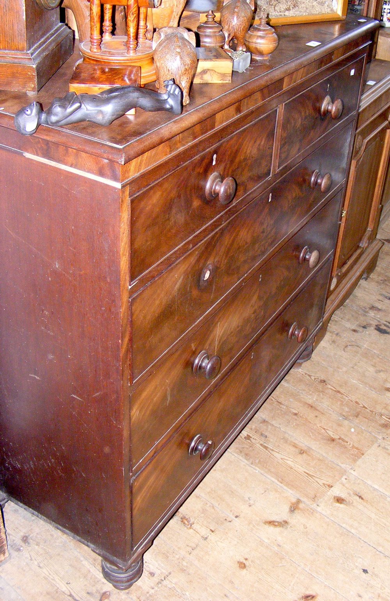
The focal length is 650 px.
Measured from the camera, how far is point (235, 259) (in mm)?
1469

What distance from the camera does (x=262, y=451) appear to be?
202cm

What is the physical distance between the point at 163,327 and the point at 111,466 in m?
0.31

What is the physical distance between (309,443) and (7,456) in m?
0.96

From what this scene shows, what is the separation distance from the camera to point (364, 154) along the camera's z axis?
2.30 m

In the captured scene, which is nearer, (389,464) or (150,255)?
(150,255)

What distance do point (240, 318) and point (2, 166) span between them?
720 mm

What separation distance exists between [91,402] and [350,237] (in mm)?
1530

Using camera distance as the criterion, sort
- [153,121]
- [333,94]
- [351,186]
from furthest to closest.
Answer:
1. [351,186]
2. [333,94]
3. [153,121]

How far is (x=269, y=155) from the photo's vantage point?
1.46 metres

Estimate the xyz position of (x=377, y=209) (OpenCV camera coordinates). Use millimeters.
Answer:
(754, -376, 2684)

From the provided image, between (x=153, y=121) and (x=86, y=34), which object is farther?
(x=86, y=34)

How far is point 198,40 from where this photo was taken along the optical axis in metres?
1.32

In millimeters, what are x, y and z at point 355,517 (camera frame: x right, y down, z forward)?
(454, 613, 1832)

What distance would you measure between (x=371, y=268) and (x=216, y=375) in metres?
1.52

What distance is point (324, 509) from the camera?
6.07 ft

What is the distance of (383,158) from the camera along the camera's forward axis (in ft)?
8.39

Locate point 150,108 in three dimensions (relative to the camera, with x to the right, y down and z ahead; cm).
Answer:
(-7, -31, 104)

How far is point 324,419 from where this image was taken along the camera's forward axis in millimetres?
2145

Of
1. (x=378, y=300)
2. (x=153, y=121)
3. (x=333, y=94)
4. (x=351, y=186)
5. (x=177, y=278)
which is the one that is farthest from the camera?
(x=378, y=300)

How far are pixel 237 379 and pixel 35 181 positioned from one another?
849 mm

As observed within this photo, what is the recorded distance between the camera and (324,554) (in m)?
1.72

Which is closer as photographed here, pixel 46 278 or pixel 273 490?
pixel 46 278
